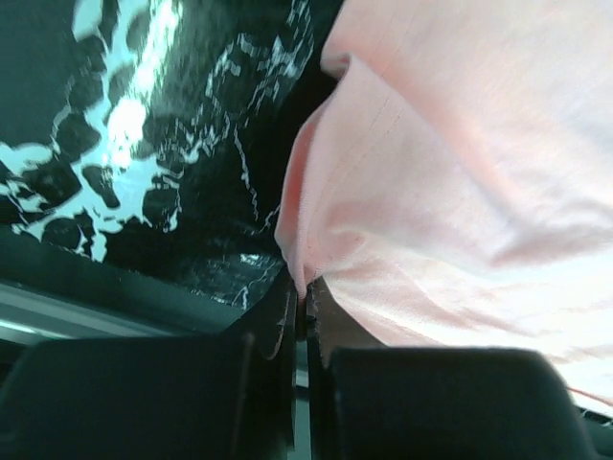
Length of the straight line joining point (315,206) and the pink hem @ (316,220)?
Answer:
6 millimeters
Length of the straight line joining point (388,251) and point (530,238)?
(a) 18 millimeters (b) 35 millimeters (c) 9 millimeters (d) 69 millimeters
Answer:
d
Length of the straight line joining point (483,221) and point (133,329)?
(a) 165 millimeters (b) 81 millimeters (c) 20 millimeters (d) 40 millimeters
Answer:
a
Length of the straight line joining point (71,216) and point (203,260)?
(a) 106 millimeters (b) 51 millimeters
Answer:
b
